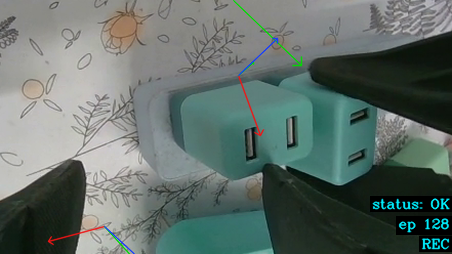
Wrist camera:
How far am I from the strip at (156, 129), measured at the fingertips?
4.8 cm
